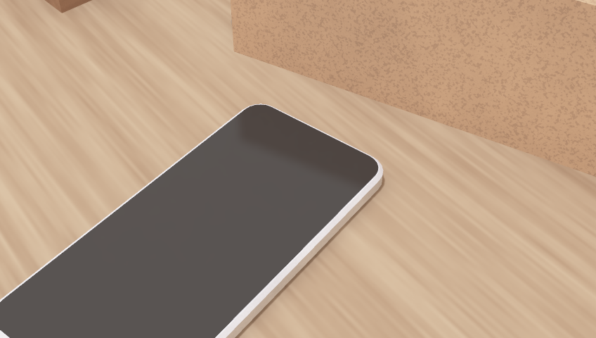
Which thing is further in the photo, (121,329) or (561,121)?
(561,121)

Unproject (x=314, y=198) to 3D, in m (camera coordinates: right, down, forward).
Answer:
(0.006, 0.011, 0.297)

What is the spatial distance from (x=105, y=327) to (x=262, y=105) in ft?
0.407

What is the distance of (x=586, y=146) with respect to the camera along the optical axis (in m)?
0.311

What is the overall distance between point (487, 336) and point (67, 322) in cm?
14.1

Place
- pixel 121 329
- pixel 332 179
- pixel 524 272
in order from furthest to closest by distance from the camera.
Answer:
pixel 332 179, pixel 524 272, pixel 121 329

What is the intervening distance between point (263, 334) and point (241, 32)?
0.162 m

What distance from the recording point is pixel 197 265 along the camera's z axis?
0.273m

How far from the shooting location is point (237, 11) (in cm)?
36.2

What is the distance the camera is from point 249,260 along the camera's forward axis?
0.903ft

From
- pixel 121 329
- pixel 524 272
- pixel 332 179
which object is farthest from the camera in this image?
pixel 332 179

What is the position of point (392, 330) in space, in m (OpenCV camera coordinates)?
(0.032, 0.055, 0.264)

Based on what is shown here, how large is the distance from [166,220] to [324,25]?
0.378 ft

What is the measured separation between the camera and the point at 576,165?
319mm

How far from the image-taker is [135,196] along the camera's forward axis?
298 millimetres

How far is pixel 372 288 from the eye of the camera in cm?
27.7

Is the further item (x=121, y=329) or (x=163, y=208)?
(x=163, y=208)

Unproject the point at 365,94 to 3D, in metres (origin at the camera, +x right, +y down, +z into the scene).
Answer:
(0.031, -0.034, 0.354)

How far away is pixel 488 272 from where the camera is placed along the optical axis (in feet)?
0.924

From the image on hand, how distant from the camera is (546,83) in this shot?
11.90 inches

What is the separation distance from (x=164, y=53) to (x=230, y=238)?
133 millimetres

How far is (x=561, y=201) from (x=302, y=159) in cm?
10.5
